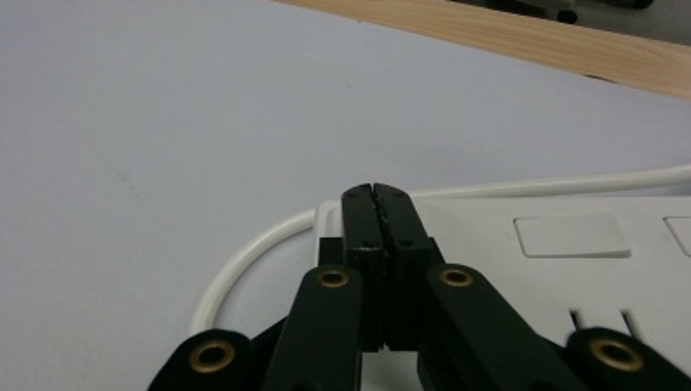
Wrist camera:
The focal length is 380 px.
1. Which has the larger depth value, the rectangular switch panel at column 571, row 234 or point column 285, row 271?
Point column 285, row 271
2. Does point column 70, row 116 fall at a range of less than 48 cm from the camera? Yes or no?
Yes
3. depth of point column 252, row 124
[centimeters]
19.1 cm
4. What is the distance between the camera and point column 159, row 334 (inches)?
4.9 in
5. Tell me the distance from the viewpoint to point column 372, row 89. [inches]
8.1 in
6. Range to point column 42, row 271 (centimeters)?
14.2 cm
